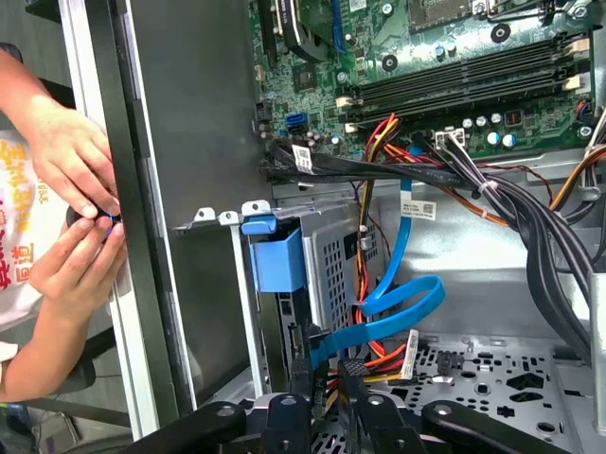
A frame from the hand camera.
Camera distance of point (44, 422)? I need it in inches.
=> 32.5
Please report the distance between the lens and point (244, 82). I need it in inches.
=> 12.7
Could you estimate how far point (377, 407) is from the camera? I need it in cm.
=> 11.4
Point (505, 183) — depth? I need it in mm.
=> 212
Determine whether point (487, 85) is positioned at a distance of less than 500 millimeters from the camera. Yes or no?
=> yes
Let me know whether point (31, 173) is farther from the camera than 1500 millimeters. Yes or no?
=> no
